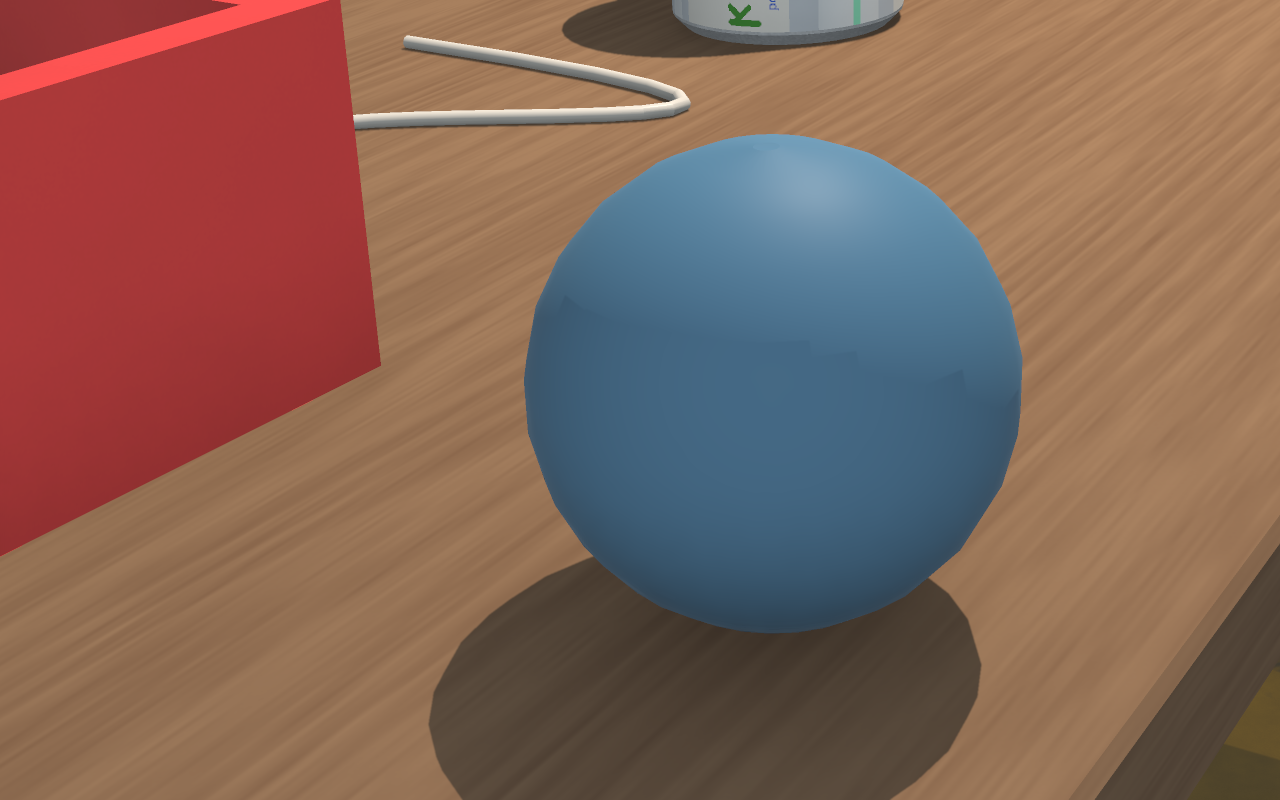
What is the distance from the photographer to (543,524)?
1.101 ft

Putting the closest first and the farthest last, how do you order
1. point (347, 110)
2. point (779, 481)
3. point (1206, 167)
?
point (779, 481) < point (347, 110) < point (1206, 167)

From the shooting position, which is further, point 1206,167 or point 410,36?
point 410,36

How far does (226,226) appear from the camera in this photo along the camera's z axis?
358mm

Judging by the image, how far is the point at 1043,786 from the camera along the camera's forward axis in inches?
10.34

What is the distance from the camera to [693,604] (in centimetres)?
28.0

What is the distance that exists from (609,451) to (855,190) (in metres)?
0.049

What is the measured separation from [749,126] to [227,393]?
211mm

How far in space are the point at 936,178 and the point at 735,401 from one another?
9.62 inches

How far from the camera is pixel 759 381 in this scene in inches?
10.16

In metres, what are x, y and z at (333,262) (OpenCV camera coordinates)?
(-0.059, -0.027, 0.382)

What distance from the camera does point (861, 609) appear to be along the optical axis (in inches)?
11.10

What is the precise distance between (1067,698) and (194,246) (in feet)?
0.566

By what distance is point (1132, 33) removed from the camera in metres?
0.603

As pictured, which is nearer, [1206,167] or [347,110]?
[347,110]

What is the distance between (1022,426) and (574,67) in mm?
263

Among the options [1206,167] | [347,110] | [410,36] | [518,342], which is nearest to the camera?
[347,110]

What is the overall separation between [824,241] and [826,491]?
0.033 meters

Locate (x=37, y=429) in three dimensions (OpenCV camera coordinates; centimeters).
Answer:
(-10.2, 0.5, 33.5)

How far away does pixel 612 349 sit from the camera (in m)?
0.266

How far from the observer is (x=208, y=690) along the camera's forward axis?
293 millimetres

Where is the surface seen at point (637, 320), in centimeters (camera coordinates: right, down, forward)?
(0.0, -1.1, 26.5)

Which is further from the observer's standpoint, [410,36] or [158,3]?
[410,36]
